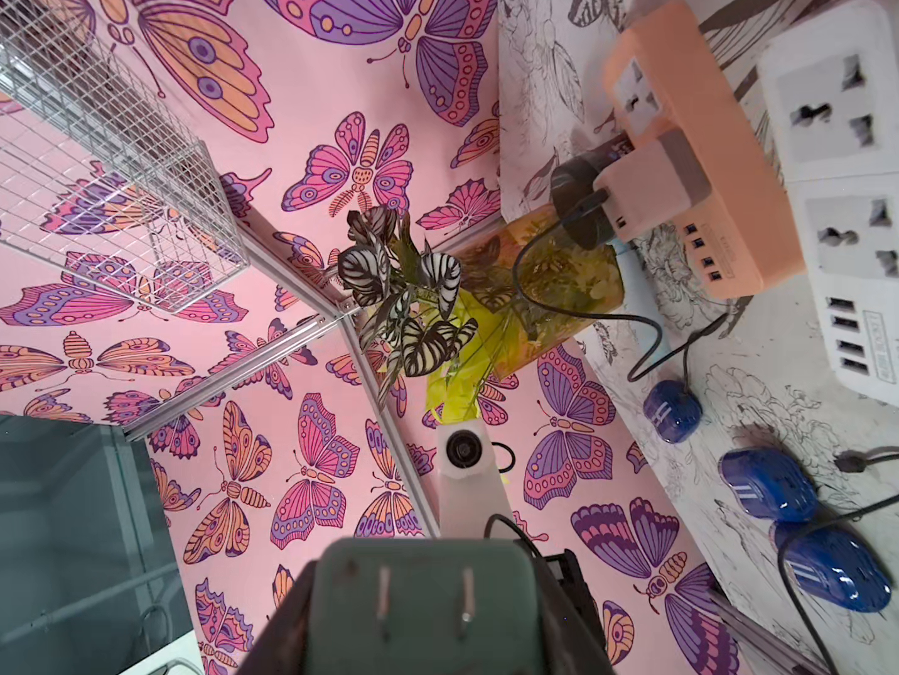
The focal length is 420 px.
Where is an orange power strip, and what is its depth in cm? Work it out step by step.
Location: (711, 137)
Edge pixels: (633, 23), (767, 288)
Apparent span = √((767 - 633)² + (288 - 23)²) = 297 px
Actual span ≈ 15.4 cm
Depth = focal length · actual span / apparent span = 420 · 15.4 / 297 = 21.8 cm
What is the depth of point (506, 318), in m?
0.462
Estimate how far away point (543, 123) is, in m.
0.467
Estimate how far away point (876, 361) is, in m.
0.188
